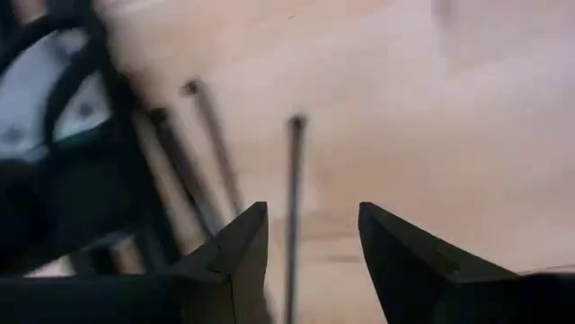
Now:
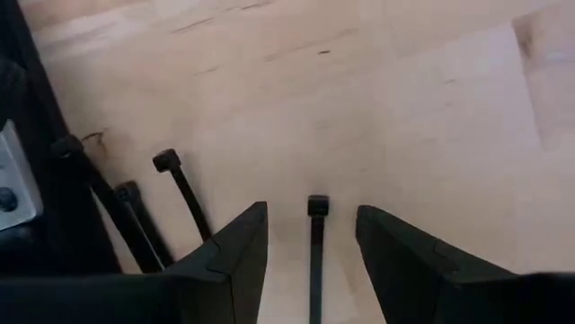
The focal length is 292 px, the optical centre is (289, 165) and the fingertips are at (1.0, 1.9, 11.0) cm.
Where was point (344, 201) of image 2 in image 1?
[317, 117]
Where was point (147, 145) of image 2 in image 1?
[175, 78]
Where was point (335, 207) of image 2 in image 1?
[311, 121]
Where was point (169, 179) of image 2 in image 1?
[190, 103]
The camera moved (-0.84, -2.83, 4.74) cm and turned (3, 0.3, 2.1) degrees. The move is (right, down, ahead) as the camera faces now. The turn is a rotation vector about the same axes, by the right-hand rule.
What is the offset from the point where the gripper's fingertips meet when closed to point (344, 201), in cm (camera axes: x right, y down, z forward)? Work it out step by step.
Match in image 1: (317, 117)
Lens distortion: small
Corrected for the turn = (317, 117) rotated by (-3, -0.3, -2.1) degrees = (314, 132)
Disparity in y = 132 - 201 = -69 px
Pixels from centre = 132 - 165 = -33 px
Depth = (focal length * move down - pixels from centre * move ahead) / disparity = (292 * (-2.83) - (-33) * 4.74) / (-69) = (-826.36 - (-156.42)) / (-69) = -669.94 / (-69) = 9.7 cm
Right of the camera = (x - centre x) * depth / focal length = (344 - 289) * 9.7 / 292 = 1.8 cm
Down from the camera = (y - centre y) * depth / focal length = (201 - 165) * 9.7 / 292 = 1.2 cm
From the fingertips = (right, down, depth) - fingertips = (1.8, 1.2, 9.7) - (1.0, 1.9, 11.0) = (0.8, -0.7, -1.3) cm
Between the fingers? maybe
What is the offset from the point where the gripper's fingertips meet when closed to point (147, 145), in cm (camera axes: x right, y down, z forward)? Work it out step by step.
Match in image 1: (175, 78)
Lens distortion: small
Corrected for the turn = (175, 78) rotated by (-3, -0.3, -2.1) degrees = (172, 98)
Disparity in y = 98 - 145 = -47 px
Pixels from centre = 98 - 165 = -67 px
Depth = (focal length * move down - pixels from centre * move ahead) / disparity = (292 * (-2.83) - (-67) * 4.74) / (-47) = (-826.36 - (-317.58)) / (-47) = -508.78 / (-47) = 10.8 cm
Right of the camera = (x - centre x) * depth / focal length = (147 - 289) * 10.8 / 292 = -5.3 cm
Down from the camera = (y - centre y) * depth / focal length = (145 - 165) * 10.8 / 292 = -0.7 cm
From the fingertips = (right, down, depth) - fingertips = (-5.3, -0.7, 10.8) - (1.0, 1.9, 11.0) = (-6.3, -2.6, -0.2) cm
Between the fingers? no
